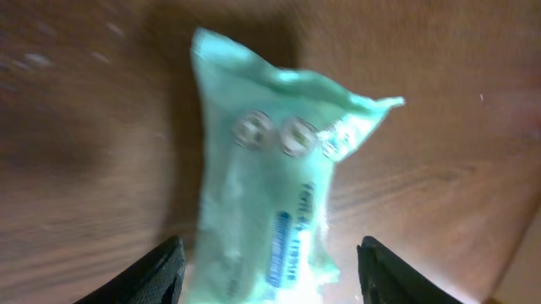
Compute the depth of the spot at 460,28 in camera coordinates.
0.193 metres.
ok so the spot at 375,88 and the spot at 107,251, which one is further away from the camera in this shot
The spot at 375,88.
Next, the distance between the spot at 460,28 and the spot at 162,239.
0.235 metres.
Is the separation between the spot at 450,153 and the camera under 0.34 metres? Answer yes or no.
Yes.
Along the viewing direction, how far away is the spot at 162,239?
0.129 metres.
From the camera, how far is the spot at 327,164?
0.108 metres.
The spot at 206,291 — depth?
0.123 metres.
